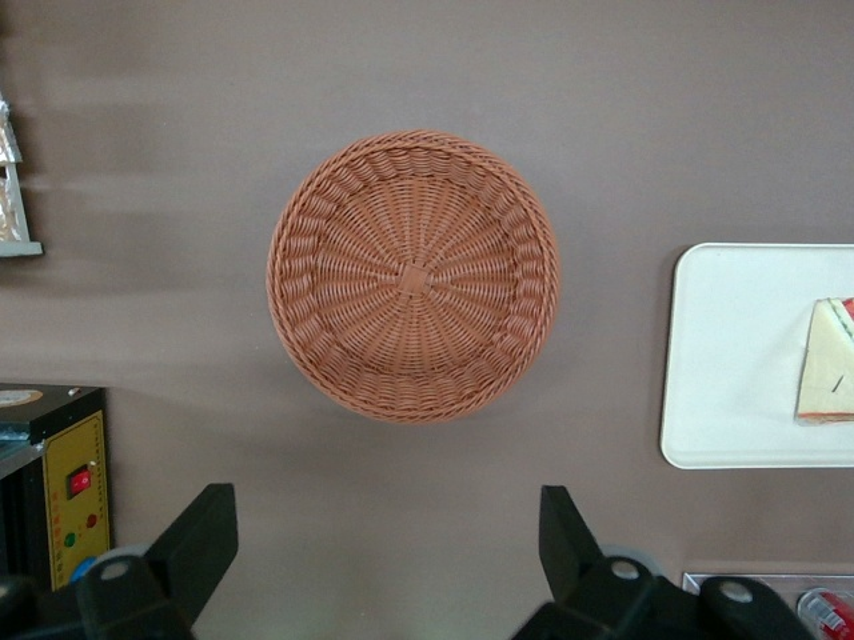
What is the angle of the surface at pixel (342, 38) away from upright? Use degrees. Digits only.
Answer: 90
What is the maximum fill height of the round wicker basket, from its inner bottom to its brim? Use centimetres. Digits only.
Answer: 4.9
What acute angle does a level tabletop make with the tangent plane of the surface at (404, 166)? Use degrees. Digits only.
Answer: 58
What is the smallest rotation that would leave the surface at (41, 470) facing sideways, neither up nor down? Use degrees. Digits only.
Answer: 0
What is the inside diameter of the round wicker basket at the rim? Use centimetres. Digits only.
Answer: 27.5
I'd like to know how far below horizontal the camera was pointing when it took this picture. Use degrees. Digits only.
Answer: 82
